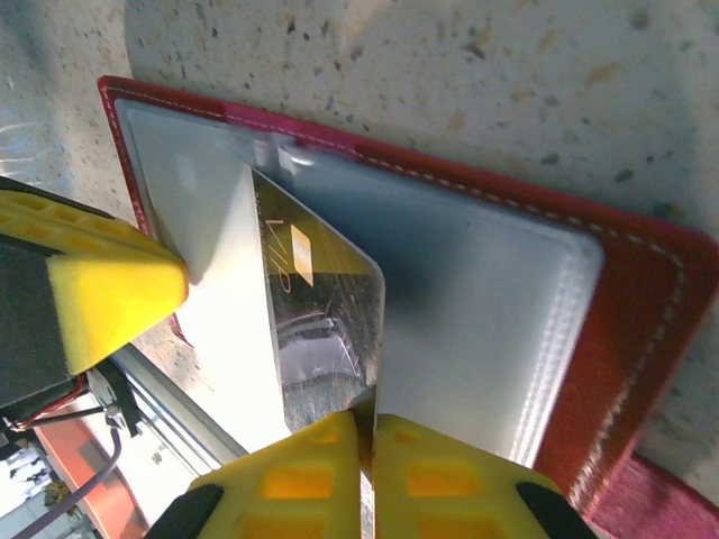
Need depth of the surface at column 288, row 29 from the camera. 85 mm
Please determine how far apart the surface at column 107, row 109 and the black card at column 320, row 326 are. 109 mm
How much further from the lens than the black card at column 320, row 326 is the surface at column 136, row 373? 195 mm
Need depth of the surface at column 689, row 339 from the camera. 59 mm
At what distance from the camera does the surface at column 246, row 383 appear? 169 mm
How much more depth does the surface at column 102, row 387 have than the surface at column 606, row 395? 271 mm
